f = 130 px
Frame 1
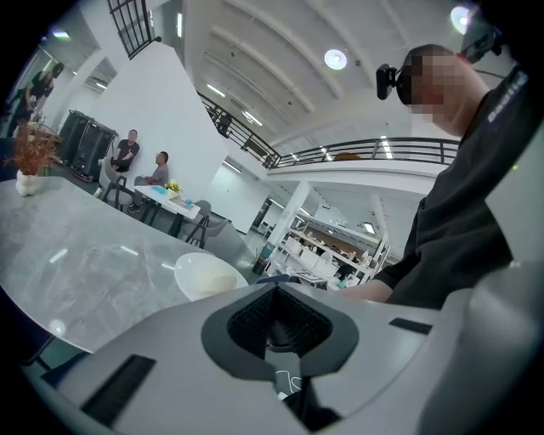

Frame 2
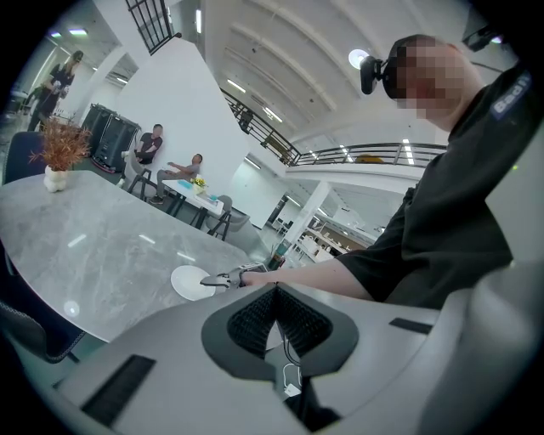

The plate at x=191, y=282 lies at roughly 1.2 feet from the camera.
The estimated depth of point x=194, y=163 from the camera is 8.2 feet.
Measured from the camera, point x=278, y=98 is 17.9 feet away.
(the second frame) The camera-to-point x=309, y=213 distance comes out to 9.8 feet.
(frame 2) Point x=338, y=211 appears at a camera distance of 7.8 feet.
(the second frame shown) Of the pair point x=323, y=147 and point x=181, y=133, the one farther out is point x=323, y=147.
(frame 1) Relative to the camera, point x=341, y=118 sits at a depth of 11.4 feet.
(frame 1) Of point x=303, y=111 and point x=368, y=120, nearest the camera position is point x=368, y=120.
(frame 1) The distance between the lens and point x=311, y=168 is 9.7 feet.
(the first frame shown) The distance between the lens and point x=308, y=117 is 16.2 feet.
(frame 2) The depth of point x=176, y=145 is 7.4 feet.
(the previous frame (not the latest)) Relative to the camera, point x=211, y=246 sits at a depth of 8.9 feet.
